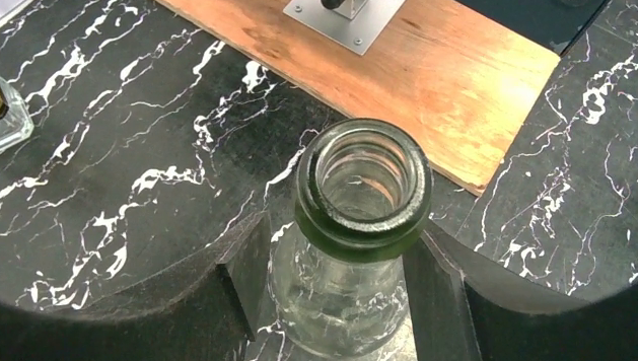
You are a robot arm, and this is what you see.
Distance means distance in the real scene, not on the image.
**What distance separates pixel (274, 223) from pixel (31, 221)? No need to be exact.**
Measured point to point, pixel (274, 223) and pixel (31, 221) are 21 cm apart.

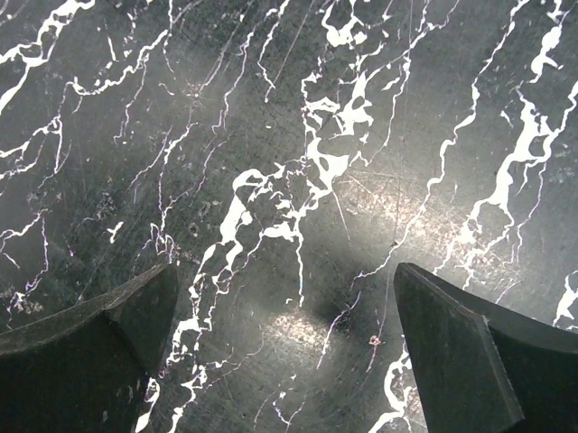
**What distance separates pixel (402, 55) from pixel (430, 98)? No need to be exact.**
Measured point to point, pixel (402, 55) and pixel (430, 98) are 3 cm apart.

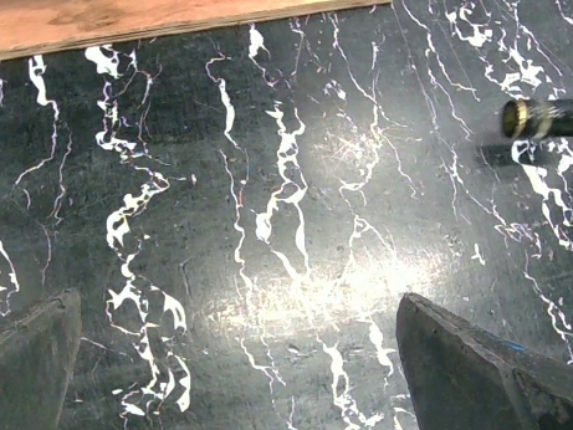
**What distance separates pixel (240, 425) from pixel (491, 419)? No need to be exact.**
Measured point to point, pixel (240, 425) and pixel (491, 419) are 28 cm apart.

